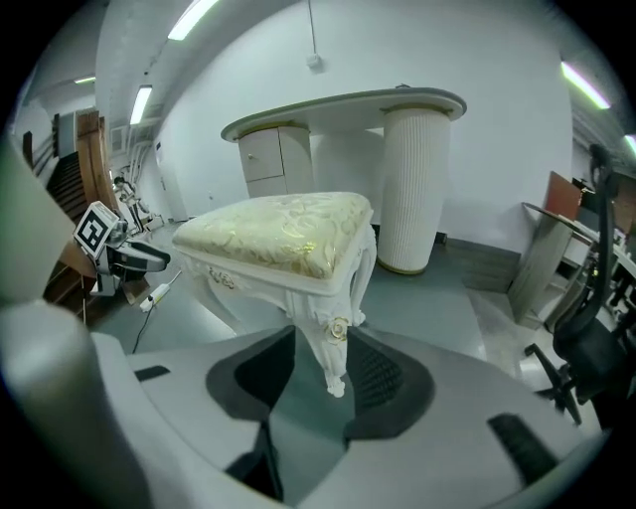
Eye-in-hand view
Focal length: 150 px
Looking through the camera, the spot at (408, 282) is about 58 centimetres away.
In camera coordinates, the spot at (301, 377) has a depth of 40 centimetres.
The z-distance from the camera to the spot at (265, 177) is 72 centimetres.
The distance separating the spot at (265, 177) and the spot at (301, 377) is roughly 89 centimetres.
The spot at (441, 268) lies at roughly 60 centimetres from the camera.
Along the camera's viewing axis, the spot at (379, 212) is 109 centimetres out.
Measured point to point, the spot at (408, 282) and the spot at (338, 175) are 85 centimetres apart.
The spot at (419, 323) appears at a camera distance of 47 centimetres.
